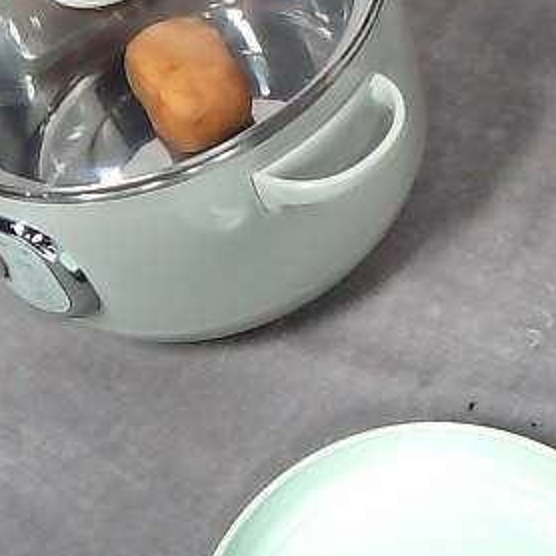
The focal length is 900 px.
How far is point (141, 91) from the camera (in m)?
0.47
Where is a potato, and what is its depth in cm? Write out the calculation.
Location: (187, 81)
Edge pixels: (144, 106), (233, 56)
Size in pixels = √((233 − 144)² + (106 − 56)²) = 102 px
True size ≈ 5.2 cm
Distance = focal length × true size / size in pixels = 900 × 5.2 / 102 = 45.9 cm
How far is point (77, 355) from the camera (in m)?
0.49
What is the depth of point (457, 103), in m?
0.52
